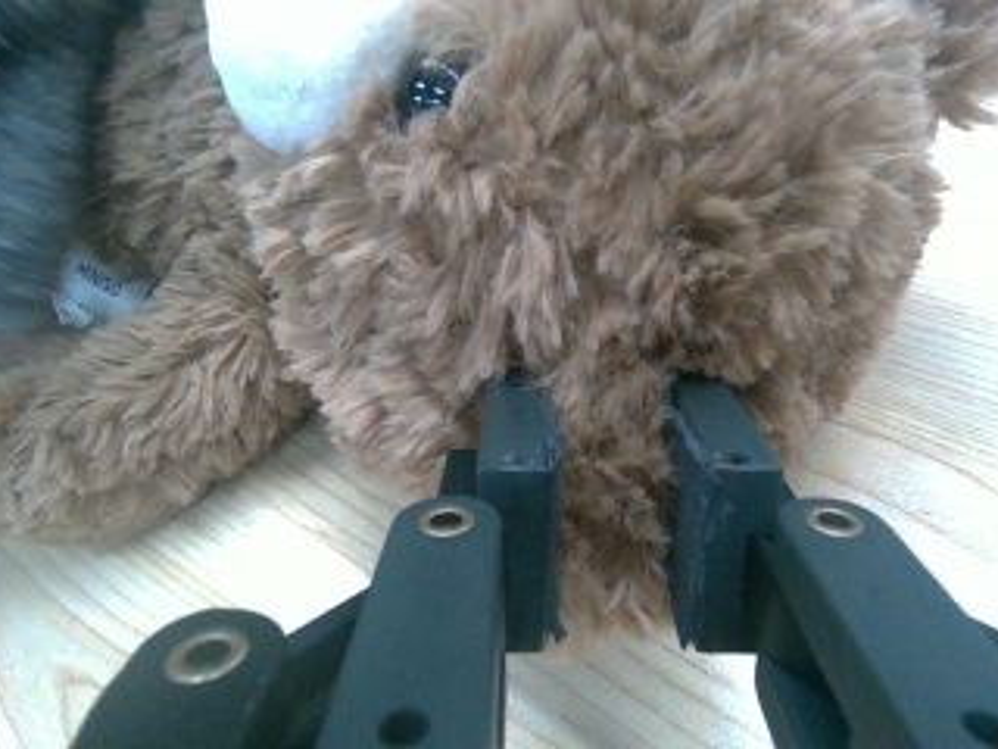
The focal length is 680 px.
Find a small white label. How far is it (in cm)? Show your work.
Position in the image: (92, 285)
Edges: (78, 326), (111, 269)
Apparent size = sqrt((111 - 78)^2 + (326 - 269)^2) = 66 px
Actual size ≈ 1.6 cm
Depth = focal length * actual size / apparent size = 680 * 1.6 / 66 = 16.5 cm
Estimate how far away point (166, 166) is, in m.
0.167
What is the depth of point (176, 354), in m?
0.158
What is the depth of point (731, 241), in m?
0.086
